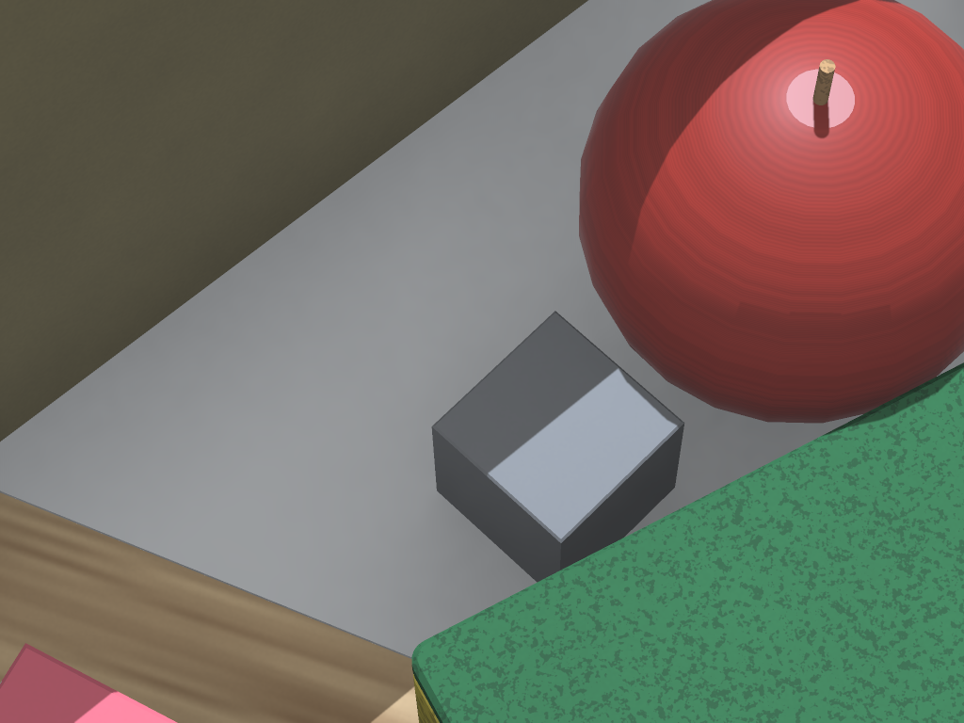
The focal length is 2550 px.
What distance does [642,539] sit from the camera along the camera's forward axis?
0.420m

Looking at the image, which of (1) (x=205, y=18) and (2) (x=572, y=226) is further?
(2) (x=572, y=226)

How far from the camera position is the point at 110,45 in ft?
1.299

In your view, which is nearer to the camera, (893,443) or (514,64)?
(893,443)

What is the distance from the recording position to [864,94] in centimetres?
41.5

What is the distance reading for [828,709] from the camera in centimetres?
40.8

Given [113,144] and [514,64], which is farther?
[514,64]

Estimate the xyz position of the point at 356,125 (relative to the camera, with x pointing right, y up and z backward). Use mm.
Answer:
(-23, 44, -476)

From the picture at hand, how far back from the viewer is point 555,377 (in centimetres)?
43.9

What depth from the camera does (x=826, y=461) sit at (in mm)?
426

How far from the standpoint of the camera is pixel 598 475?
43.2cm

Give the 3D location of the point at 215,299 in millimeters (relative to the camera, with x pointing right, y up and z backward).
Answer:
(-50, 12, -481)

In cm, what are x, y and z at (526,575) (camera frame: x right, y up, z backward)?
(0.8, -3.8, -45.7)

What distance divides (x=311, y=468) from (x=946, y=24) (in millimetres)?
155

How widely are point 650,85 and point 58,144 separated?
0.099 m

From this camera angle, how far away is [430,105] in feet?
1.614

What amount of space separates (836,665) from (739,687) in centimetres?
1.6

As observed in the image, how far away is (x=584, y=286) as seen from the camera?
1.577ft

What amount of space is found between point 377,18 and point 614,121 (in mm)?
49

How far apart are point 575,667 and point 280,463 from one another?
82 mm

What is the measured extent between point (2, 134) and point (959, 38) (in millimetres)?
203
